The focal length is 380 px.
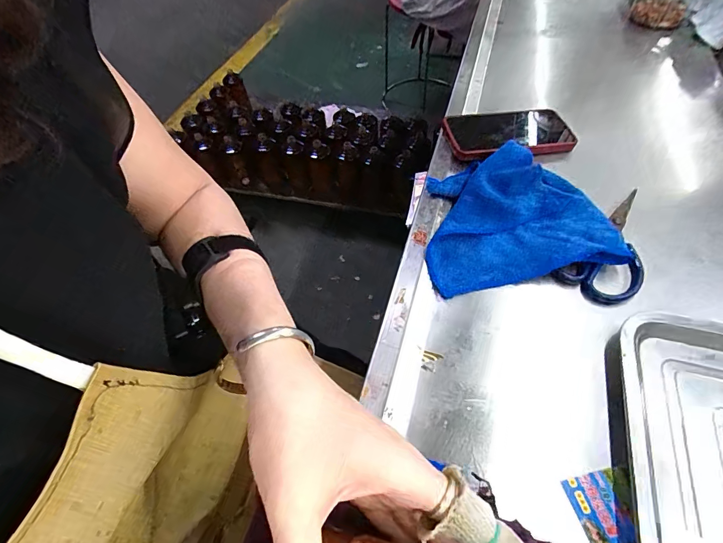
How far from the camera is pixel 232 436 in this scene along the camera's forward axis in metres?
0.360

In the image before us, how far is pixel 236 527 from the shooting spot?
362 millimetres

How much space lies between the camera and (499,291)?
38.0 cm

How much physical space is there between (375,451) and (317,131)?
125.2 centimetres

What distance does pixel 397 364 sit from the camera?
1.105ft

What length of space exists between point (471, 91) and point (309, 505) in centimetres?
112.0

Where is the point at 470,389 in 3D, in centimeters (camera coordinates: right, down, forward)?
(9.4, 10.2, 32.5)

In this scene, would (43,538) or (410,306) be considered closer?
(43,538)

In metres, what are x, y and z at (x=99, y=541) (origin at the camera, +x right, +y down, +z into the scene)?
(-0.124, 0.128, 0.180)

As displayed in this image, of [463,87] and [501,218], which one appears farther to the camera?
[463,87]

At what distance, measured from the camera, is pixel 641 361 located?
12.89 inches

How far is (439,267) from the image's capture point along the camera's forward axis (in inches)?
15.60

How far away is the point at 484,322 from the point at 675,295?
0.713ft

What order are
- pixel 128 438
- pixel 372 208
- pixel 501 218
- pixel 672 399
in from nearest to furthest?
pixel 128 438 → pixel 672 399 → pixel 501 218 → pixel 372 208

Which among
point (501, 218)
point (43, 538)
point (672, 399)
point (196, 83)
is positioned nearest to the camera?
point (43, 538)

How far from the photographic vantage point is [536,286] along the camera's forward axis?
0.384 m

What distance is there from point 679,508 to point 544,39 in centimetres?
141.4

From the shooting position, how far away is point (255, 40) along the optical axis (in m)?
2.020

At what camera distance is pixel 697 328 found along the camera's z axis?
1.110ft

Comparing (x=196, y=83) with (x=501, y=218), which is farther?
(x=196, y=83)

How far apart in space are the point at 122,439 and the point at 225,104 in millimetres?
1433

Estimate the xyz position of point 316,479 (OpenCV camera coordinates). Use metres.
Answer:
(-0.020, 0.091, 0.166)
